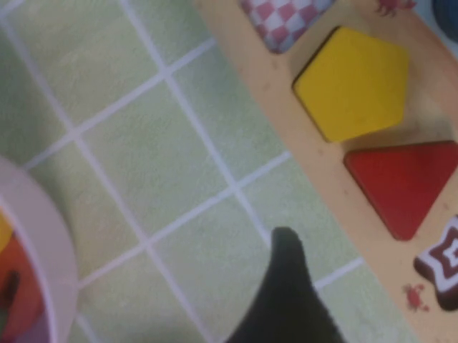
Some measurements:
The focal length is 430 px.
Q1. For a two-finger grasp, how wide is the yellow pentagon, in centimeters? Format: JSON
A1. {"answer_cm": 3.6}

